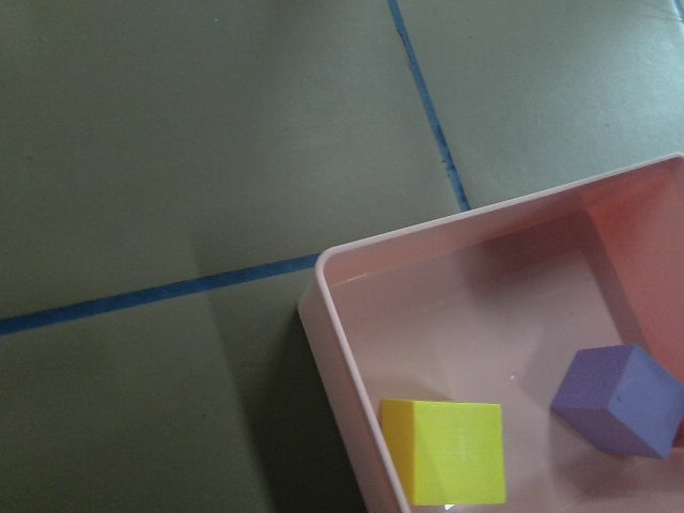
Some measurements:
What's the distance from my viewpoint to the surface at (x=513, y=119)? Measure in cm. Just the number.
48.4

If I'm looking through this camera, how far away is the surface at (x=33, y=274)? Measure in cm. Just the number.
32.2

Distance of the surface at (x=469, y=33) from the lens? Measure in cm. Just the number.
49.5

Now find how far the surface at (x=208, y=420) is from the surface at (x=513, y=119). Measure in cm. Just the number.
38.5

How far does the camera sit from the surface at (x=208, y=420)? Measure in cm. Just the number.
33.1

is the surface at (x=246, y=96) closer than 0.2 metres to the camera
Nope

